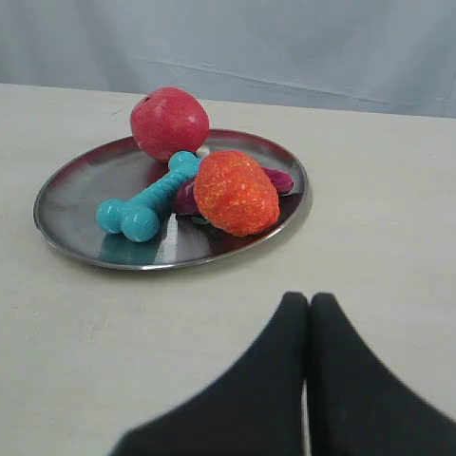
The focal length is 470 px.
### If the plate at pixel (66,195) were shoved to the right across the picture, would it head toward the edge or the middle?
the middle

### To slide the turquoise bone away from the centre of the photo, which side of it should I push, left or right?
right

